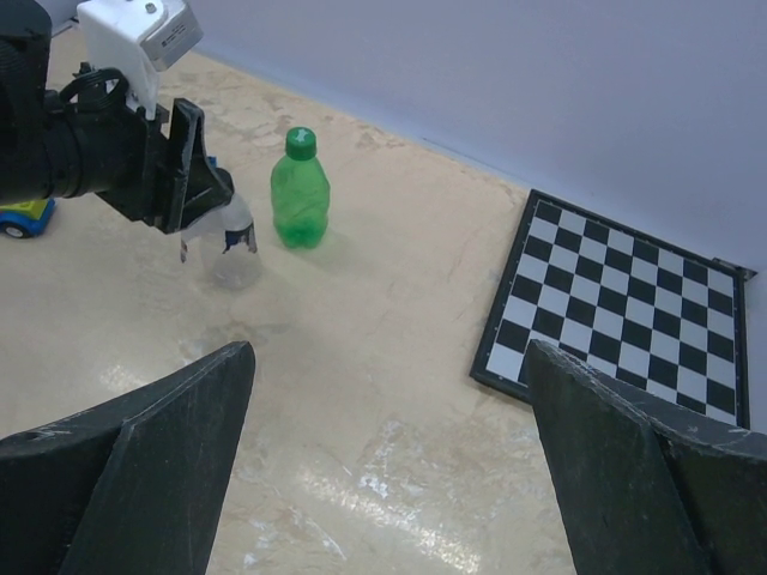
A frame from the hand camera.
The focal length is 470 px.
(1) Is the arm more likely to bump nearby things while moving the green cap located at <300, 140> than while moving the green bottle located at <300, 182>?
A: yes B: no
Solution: B: no
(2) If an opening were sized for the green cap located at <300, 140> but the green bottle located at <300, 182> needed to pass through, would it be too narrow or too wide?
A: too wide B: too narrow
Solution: B: too narrow
